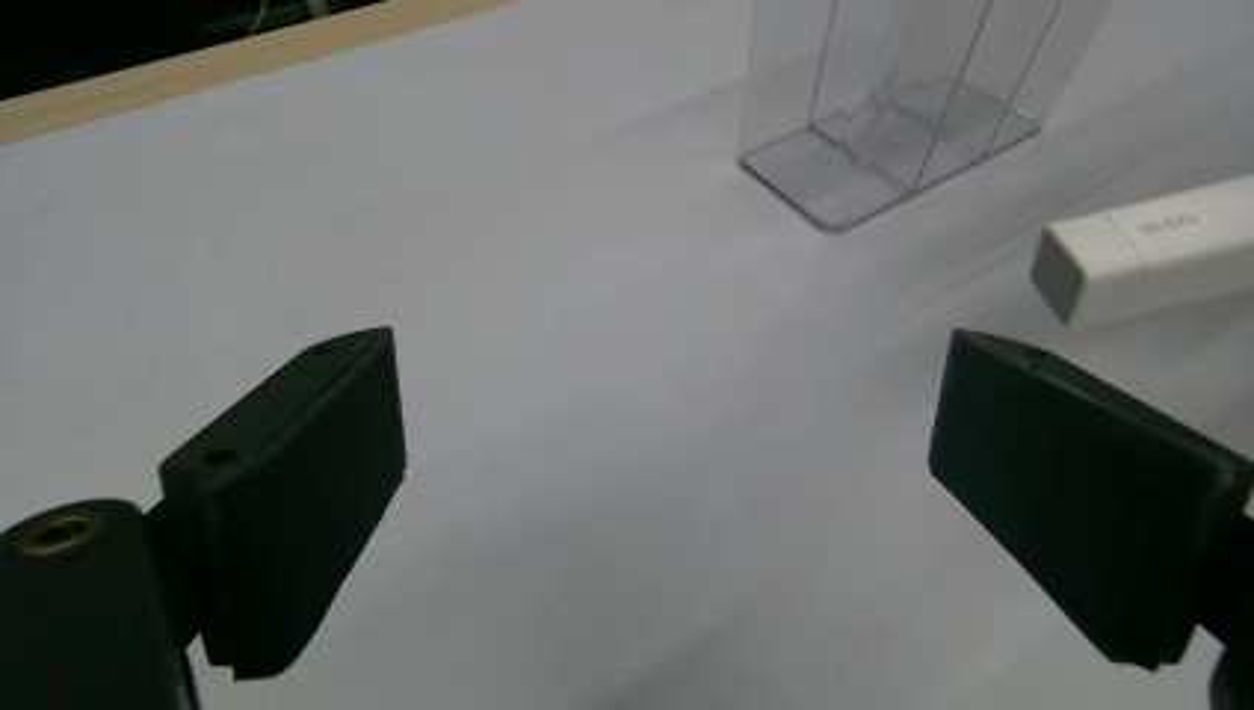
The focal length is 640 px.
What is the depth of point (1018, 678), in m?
0.147
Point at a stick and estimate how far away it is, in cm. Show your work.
Position in the image: (1154, 247)
Edges: (1136, 205), (1161, 308)
Apparent size = sqrt((1161 - 1136)^2 + (308 - 205)^2) = 106 px
Physical size ≈ 2.5 cm
Depth = focal length * physical size / apparent size = 640 * 2.5 / 106 = 15.1 cm
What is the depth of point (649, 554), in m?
0.168
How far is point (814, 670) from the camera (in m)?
0.150
